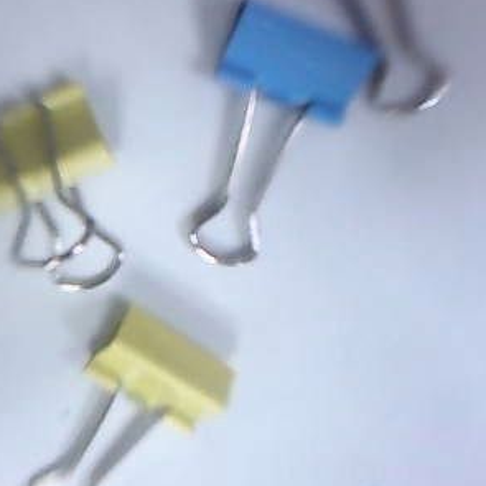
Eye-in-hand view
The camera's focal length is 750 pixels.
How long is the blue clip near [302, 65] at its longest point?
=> 26 mm
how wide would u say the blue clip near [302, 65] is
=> 15 mm
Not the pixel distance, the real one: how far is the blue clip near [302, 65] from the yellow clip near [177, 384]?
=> 66 mm
